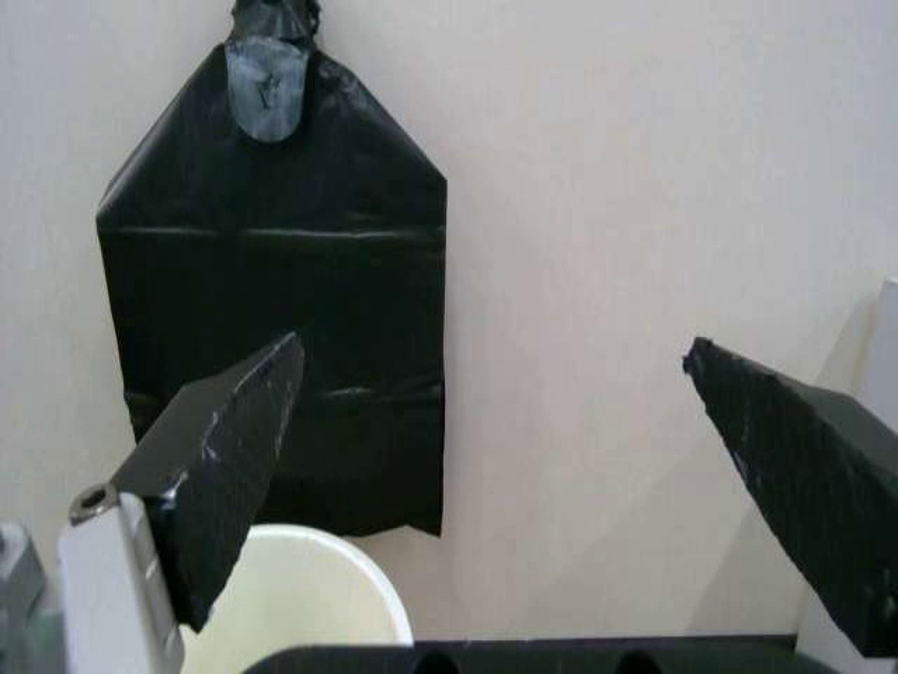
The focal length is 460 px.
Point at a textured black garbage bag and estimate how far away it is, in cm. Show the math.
Pixel: (242, 239)
Edge pixels: (103, 264), (443, 268)
Apparent span = √((443 - 103)² + (268 - 264)²) = 340 px
Real span ≈ 29.4 cm
Depth = focal length × real span / apparent span = 460 × 29.4 / 340 = 39.8 cm
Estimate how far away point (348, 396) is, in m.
0.434
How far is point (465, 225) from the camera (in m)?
0.452
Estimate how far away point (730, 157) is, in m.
0.437
